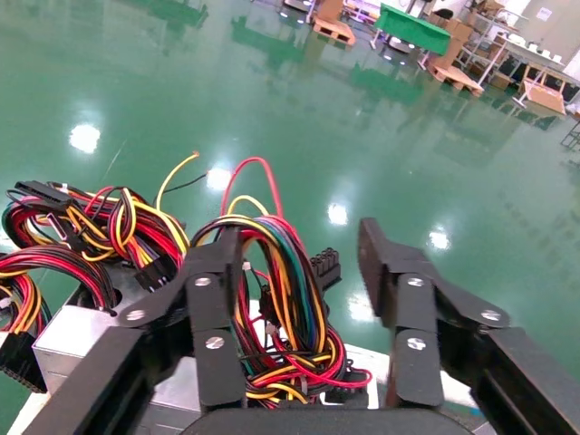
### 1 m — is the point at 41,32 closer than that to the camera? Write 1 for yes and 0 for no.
0

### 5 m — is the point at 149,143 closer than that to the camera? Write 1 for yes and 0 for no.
1

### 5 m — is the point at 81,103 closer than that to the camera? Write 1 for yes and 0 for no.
1

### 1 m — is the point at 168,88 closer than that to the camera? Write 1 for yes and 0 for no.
0

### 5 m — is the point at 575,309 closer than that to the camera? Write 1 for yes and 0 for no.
1

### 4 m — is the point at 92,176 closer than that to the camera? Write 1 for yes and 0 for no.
1

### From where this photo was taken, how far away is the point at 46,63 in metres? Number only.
2.25

